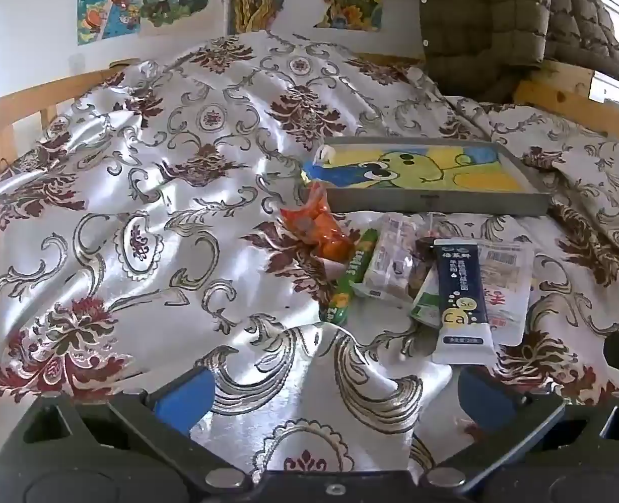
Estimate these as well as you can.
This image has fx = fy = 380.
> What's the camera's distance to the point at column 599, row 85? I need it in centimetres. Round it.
Approximately 57 centimetres.
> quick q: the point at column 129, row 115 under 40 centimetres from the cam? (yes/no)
no
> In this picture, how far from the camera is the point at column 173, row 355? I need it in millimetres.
236 millimetres.
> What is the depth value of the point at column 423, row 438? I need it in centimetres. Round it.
About 19 centimetres.
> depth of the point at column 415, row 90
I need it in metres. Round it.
It's about 0.86 metres away.
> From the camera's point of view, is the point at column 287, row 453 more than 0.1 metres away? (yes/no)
yes
